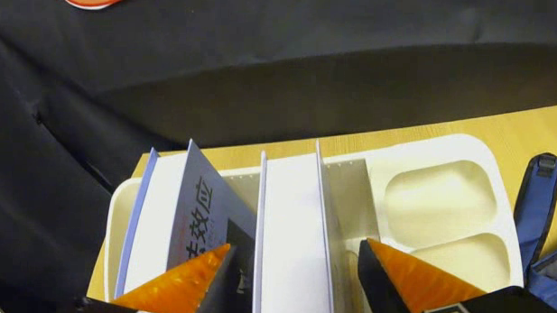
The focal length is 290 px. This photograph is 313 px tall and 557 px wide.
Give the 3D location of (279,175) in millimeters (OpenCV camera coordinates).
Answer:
(0, 12, 159)

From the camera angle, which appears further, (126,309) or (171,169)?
(171,169)

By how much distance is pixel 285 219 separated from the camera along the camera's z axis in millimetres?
138

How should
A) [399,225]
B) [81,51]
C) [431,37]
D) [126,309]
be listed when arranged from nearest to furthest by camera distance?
1. [126,309]
2. [399,225]
3. [431,37]
4. [81,51]

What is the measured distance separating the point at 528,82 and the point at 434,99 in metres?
0.189

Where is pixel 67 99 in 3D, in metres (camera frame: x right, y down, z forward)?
(-0.456, -0.119, 0.478)

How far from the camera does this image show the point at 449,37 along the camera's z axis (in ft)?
0.982

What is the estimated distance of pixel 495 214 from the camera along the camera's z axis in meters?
0.157

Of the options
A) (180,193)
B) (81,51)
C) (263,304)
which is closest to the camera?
(263,304)

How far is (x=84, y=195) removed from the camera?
619 mm

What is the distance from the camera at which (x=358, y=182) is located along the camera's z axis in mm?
221

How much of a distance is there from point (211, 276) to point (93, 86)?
0.477 metres

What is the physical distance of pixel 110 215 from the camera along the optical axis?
0.229 meters

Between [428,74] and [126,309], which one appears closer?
[126,309]

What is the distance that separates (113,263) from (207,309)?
175 mm

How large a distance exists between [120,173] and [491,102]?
0.838 metres

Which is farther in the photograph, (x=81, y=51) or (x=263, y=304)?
(x=81, y=51)

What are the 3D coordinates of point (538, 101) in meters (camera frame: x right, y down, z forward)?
(0.474, -0.096, 0.351)

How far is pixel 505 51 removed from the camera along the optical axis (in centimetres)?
29.4

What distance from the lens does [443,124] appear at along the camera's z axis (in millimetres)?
416

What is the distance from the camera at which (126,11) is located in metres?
0.312

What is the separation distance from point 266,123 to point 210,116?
92mm

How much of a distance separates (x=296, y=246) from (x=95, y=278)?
420mm
